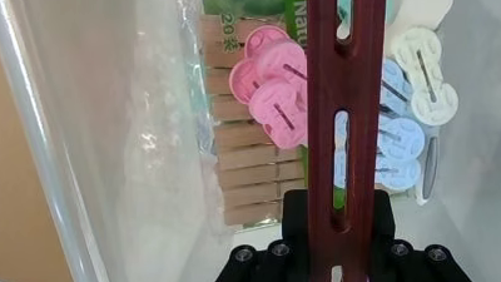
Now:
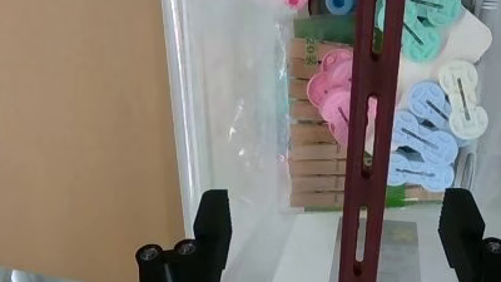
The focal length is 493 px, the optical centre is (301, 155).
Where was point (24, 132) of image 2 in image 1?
out of view
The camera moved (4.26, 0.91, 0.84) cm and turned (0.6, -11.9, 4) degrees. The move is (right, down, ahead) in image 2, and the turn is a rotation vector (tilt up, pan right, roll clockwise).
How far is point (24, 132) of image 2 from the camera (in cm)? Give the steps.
Same point in image 1: out of view, so can't triangulate
Estimated depth ≈ 49.9 cm
